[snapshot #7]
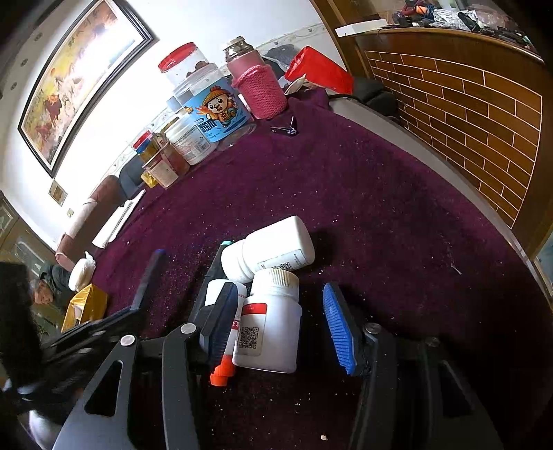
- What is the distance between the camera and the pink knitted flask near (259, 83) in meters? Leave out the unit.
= 0.316
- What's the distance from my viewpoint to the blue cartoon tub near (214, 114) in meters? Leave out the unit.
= 0.321
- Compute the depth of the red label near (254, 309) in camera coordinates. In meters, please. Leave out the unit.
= 0.104
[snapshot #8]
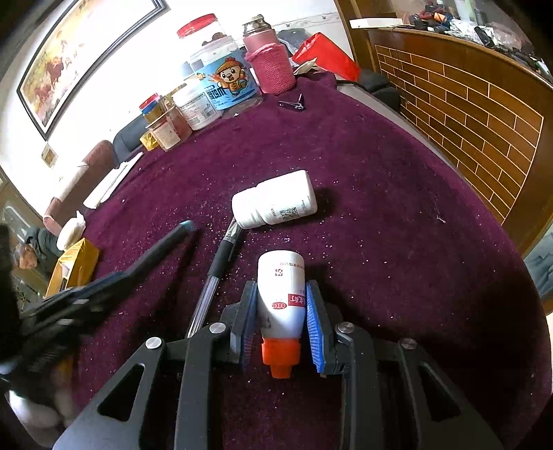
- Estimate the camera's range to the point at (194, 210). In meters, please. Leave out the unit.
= 0.226
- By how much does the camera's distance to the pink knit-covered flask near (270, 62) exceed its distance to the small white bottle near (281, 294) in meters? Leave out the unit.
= 0.201
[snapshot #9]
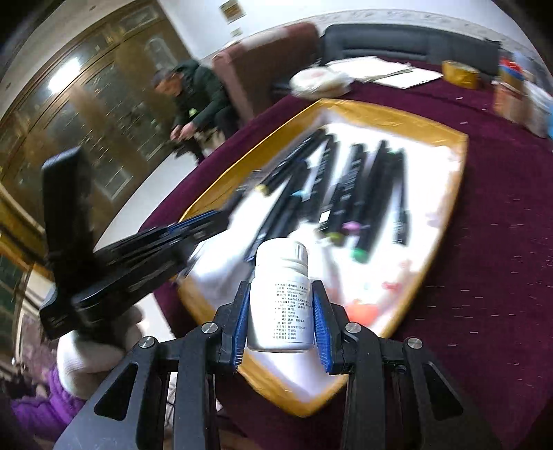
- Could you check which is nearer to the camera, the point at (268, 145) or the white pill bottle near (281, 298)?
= white pill bottle near (281, 298)
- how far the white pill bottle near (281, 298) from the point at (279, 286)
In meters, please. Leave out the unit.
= 0.006
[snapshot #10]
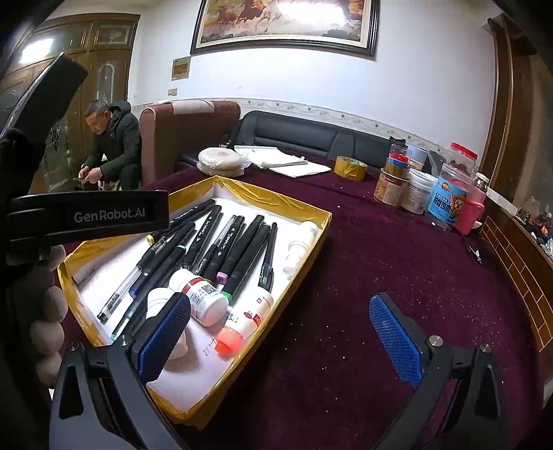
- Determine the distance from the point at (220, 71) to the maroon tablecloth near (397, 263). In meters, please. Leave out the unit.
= 2.285
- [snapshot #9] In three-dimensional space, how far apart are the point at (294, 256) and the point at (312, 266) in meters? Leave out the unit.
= 0.069
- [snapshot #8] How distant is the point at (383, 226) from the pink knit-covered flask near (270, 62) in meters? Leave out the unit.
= 0.375
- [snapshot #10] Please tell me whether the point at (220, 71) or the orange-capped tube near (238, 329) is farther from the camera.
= point at (220, 71)
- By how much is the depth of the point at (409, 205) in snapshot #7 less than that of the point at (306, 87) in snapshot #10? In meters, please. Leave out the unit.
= 1.390
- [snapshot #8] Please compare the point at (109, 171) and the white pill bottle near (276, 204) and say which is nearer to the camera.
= white pill bottle near (276, 204)
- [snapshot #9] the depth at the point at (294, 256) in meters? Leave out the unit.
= 0.113
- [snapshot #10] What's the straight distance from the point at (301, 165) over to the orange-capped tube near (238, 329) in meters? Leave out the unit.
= 0.572
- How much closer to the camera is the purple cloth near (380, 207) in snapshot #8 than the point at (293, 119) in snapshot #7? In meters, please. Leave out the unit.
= 0.159
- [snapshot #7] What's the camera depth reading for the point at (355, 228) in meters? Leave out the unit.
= 0.140
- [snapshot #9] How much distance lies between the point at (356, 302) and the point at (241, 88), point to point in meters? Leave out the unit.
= 1.369
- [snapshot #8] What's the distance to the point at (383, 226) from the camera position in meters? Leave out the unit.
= 0.129
